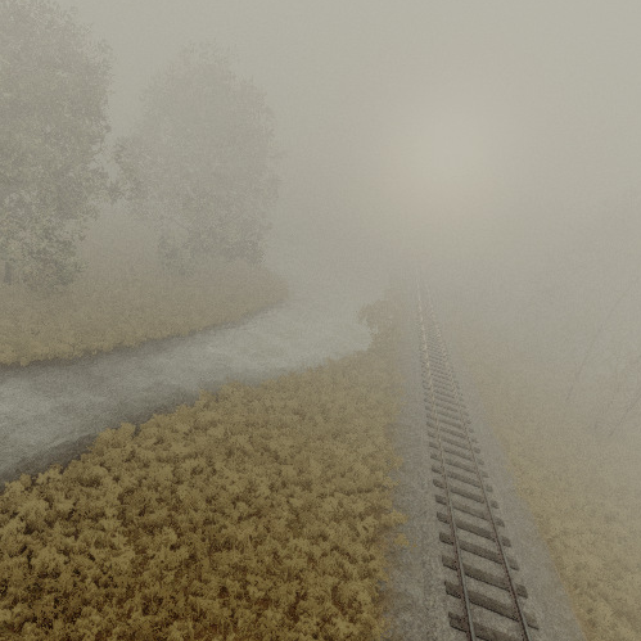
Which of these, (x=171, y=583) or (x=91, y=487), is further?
(x=91, y=487)

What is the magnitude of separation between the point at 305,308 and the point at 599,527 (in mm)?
27021

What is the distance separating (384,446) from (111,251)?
31.7 m

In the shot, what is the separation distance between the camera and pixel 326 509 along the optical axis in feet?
44.6

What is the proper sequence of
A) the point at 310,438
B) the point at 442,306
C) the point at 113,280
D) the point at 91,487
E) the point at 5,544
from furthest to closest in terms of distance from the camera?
the point at 442,306
the point at 113,280
the point at 310,438
the point at 91,487
the point at 5,544

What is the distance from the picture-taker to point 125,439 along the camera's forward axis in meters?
13.9

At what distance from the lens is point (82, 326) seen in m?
21.5

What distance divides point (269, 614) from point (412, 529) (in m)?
5.87

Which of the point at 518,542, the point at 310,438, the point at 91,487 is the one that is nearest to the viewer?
the point at 91,487

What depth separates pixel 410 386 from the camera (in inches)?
1011

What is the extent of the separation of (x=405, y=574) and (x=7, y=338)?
1909 cm

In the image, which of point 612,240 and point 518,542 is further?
point 612,240

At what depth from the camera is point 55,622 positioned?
784cm

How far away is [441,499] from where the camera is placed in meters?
15.2

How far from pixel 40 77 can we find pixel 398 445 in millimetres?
23627

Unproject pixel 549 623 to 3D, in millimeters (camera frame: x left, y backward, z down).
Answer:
(-6368, -11428, 8506)

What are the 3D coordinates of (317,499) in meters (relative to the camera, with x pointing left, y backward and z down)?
(0.11, -13.64, 6.08)

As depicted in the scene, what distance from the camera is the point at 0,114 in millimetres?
19407

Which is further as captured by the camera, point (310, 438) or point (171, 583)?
point (310, 438)

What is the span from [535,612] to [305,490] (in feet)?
24.9

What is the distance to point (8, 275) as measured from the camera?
2387 centimetres
